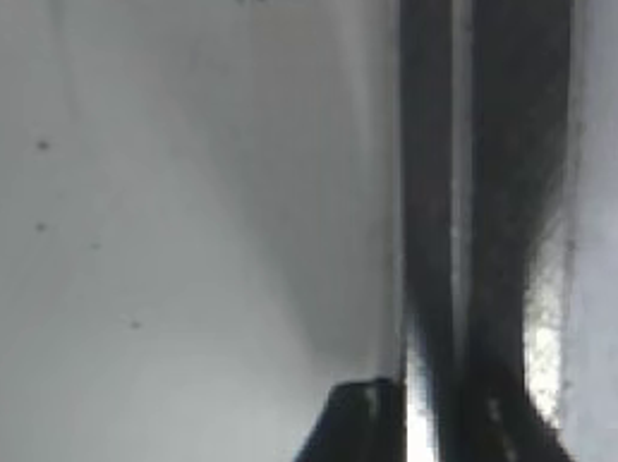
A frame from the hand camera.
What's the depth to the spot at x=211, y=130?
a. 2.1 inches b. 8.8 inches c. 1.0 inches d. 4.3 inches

d. 4.3 inches

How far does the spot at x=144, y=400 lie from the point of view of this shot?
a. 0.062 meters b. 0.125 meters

b. 0.125 meters

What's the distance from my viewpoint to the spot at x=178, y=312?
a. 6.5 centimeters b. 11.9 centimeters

b. 11.9 centimeters

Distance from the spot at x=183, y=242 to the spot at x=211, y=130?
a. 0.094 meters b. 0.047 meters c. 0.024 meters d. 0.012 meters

d. 0.012 meters

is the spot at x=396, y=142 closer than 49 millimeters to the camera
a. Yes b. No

b. No

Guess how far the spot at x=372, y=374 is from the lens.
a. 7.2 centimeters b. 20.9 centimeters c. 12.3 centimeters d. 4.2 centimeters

c. 12.3 centimeters

